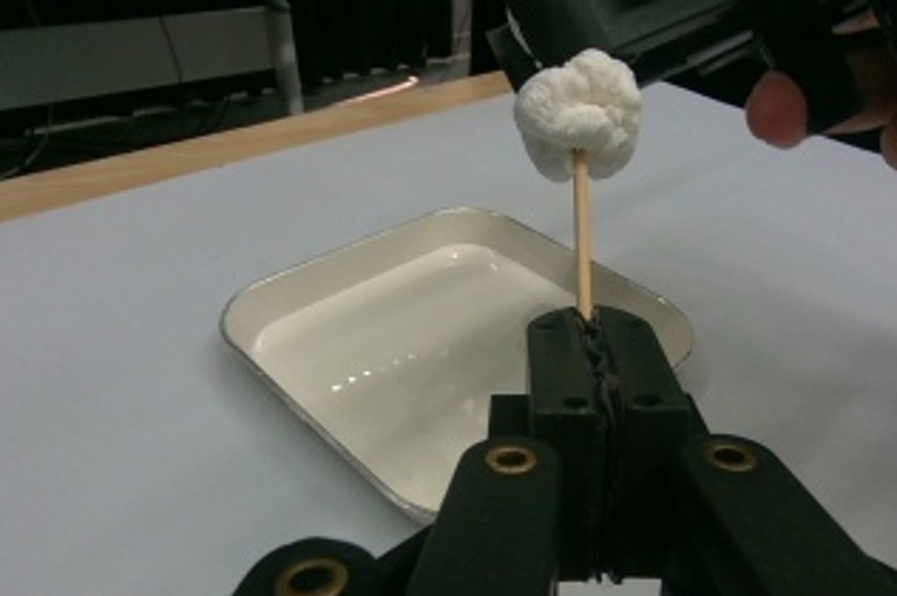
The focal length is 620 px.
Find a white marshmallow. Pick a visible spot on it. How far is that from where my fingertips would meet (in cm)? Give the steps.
Where the fingertips would meet: at (577, 382), depth: about 11.4 cm
White marshmallow: at (577, 114), depth: about 9.4 cm
Ahead = object depth - fingertip depth = 9.4 - 11.4 = -2.0 cm
Right of the fingertips: about -0.2 cm
Down from the fingertips: about -4.2 cm
Distance = sqrt(ahead^2 + right^2 + down^2) = sqrt((-2.0)^2 + (-0.2)^2 + (-4.2)^2) = 4.7 cm
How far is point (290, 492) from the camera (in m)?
0.202
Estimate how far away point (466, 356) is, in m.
0.260
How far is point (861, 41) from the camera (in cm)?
16.7
